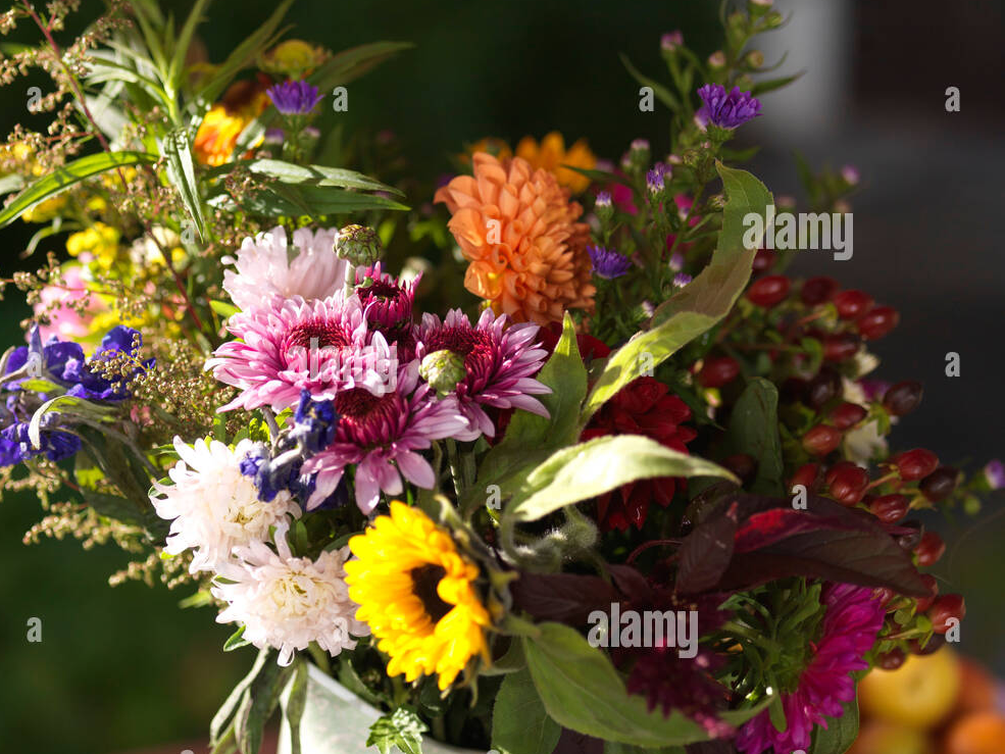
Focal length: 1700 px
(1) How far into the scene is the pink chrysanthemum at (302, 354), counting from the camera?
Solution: 527 millimeters
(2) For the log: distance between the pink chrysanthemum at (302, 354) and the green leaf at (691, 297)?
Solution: 124 millimeters
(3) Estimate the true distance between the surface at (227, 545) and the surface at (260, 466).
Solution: 31 millimeters
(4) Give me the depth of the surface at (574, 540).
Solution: 524 millimeters
